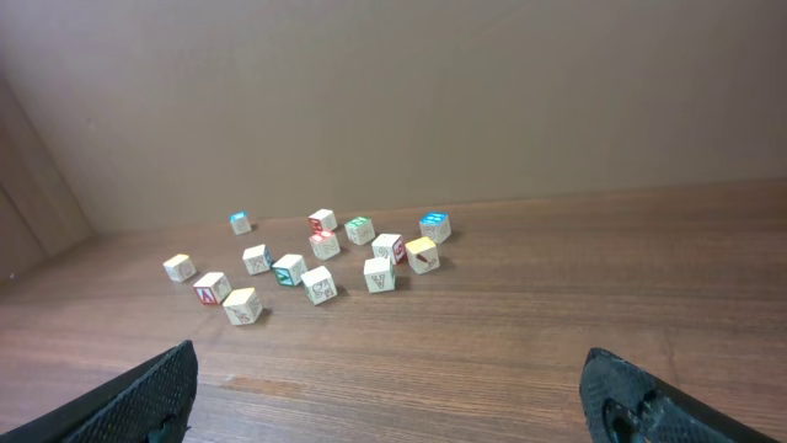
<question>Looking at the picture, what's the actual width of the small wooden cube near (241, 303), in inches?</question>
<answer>1.5 in.</answer>
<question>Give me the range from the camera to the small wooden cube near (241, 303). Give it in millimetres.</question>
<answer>450 mm.</answer>
